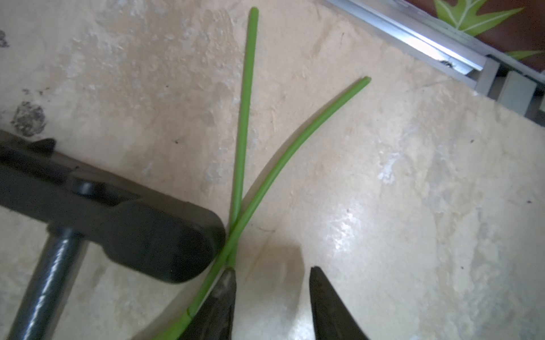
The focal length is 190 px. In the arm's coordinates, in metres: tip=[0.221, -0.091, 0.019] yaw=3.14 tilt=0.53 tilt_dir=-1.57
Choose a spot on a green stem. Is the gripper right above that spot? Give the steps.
Green stem: pixel (237, 229)
Where the gripper would land: (272, 267)
Gap right in the image ≈ -0.019 m
Gap up in the image ≈ 0.021 m
Image right, in the arm's axes = (cos(yaw), sin(yaw)) = (cos(3.14), sin(3.14)) = (-1.000, 0.002)
Image up, in the arm's axes = (-sin(yaw), cos(yaw)) = (-0.002, -1.000)
Move = gap right · image right + gap up · image up = -0.019 · (-1.000, 0.002) + 0.021 · (-0.002, -1.000) = (0.019, -0.021) m
Target = tip + move = (0.221, -0.091) + (0.019, -0.021) = (0.240, -0.112) m
Length of the move = √(0.019² + (-0.021)²) = 0.028 m
Lined up (within 0.02 m)? 0.028 ≥ 0.02, so no
